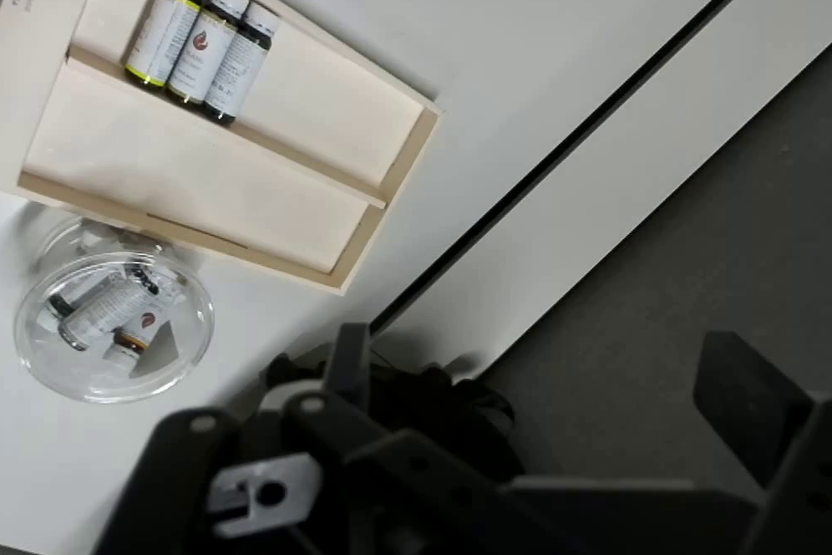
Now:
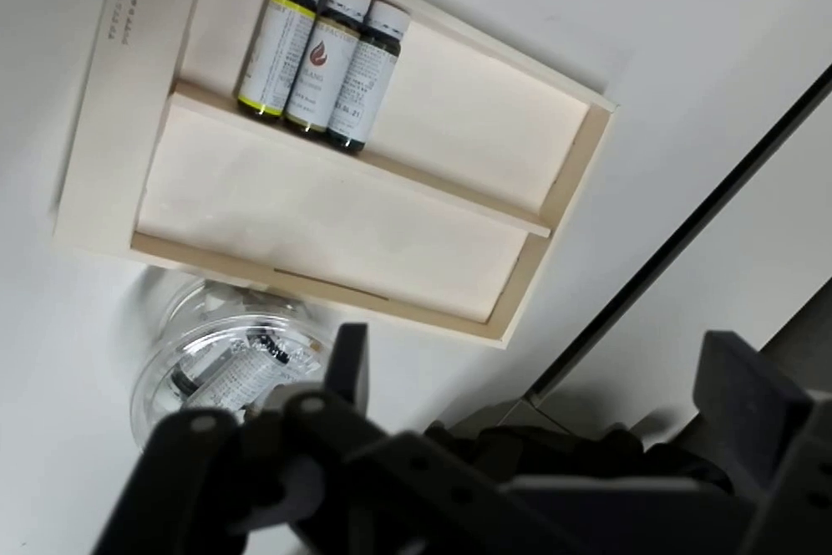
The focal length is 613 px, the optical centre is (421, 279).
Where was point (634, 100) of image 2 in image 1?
[460, 106]
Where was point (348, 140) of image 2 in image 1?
[221, 114]
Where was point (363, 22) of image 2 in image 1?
[241, 18]
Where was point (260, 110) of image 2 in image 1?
[145, 80]
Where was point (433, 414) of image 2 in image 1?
[280, 347]
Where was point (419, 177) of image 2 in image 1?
[280, 150]
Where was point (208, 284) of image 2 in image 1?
[85, 222]
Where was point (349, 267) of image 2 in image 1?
[214, 218]
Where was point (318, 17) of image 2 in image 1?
[202, 9]
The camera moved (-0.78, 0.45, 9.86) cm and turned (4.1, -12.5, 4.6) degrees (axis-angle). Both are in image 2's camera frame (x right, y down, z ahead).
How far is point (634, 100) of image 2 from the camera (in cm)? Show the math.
Match in image 1: (460, 106)
Lens distortion: small
Corrected for the turn = (460, 106) rotated by (-4.1, 12.5, -4.6) degrees = (584, 139)
Shift in x = 584 - 634 = -50 px
Pixels from centre = 584 - 421 = 163 px
Depth = (focal length * move right - pixels from centre * move ahead) / shift = (613 * (-0.78) - 163 * 9.86) / (-50) = (-478.14 - 1607.18) / (-50) = -2085.32 / (-50) = 41.7 cm
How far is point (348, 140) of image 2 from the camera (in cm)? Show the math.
Match in image 1: (221, 114)
Lens distortion: small
Corrected for the turn = (221, 114) rotated by (-4.1, 12.5, -4.6) degrees = (353, 177)
Shift in y = 177 - 140 = 37 px
Pixels from centre = 177 - 279 = -102 px
Depth = (focal length * move down - pixels from centre * move ahead) / shift = (613 * 0.45 - (-102) * 9.86) / 37 = (275.85 - (-1005.72)) / 37 = 1281.57 / 37 = 34.6 cm
